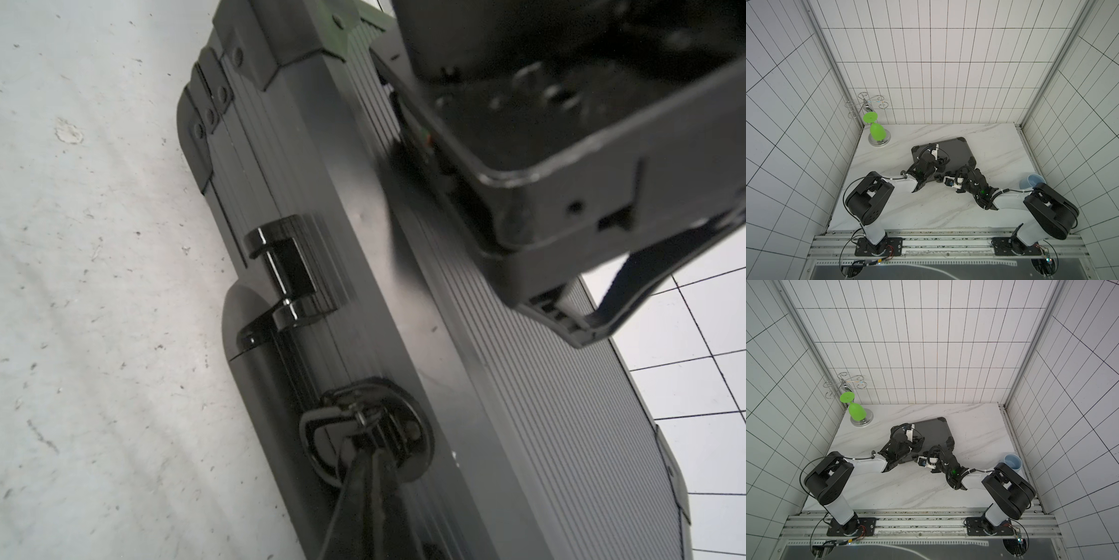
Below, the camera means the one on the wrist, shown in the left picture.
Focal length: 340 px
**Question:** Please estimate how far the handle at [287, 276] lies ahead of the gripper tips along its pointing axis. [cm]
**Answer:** Roughly 3.9 centimetres

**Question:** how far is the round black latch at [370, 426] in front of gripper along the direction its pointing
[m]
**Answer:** Roughly 0.009 metres

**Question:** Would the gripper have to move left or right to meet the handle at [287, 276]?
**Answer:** Left

